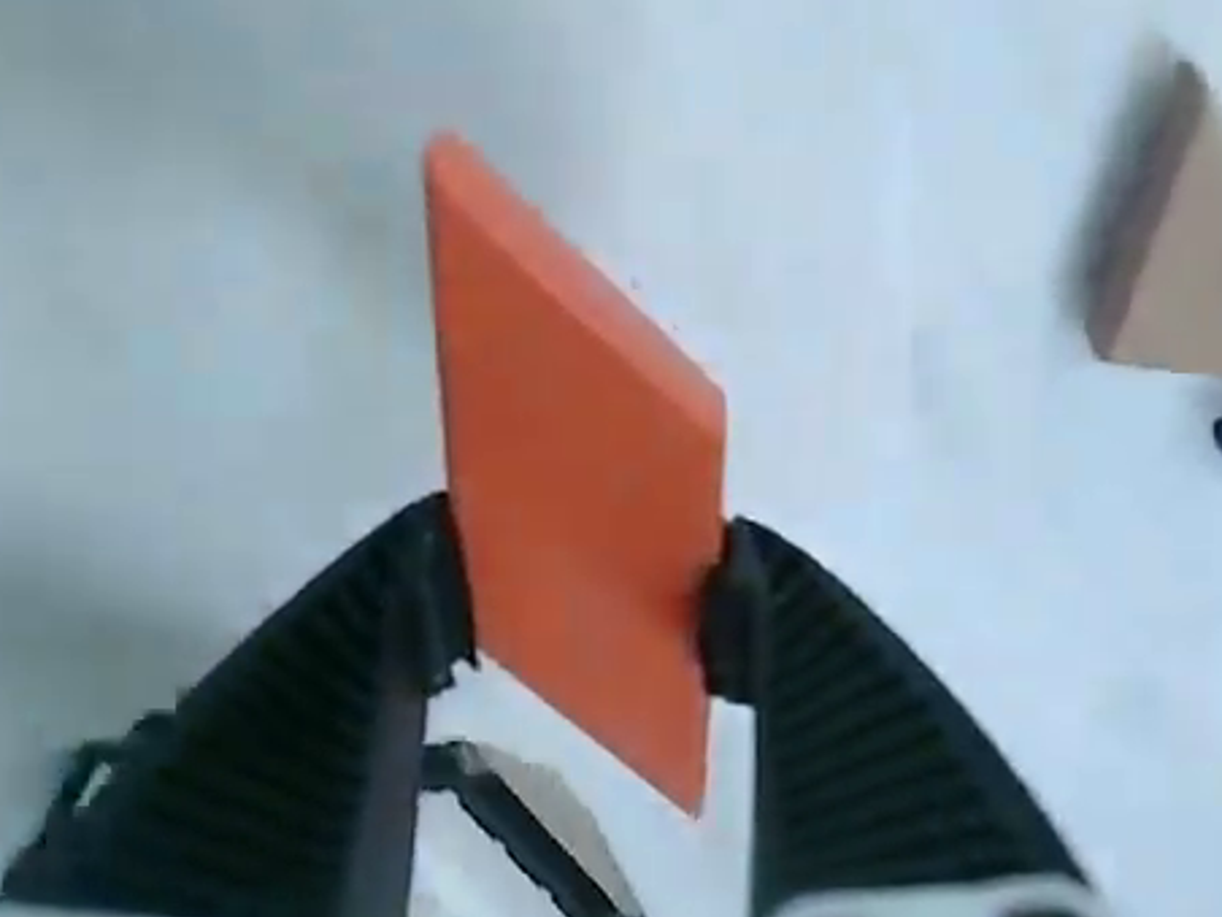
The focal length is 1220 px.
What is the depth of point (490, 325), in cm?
10.6
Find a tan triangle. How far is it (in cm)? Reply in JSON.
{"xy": [1217, 266], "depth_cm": 13.5}
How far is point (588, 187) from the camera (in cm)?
14.6
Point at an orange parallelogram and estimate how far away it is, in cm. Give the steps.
Position in the image: (569, 458)
Endpoints: (446, 483), (724, 462)
Span in the image = sqrt((724 - 446)^2 + (483 - 462)^2) = 279 px
True span ≈ 2.7 cm
Depth = focal length * true span / span in the image = 1220 * 2.7 / 279 = 11.8 cm
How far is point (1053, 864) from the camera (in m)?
0.083
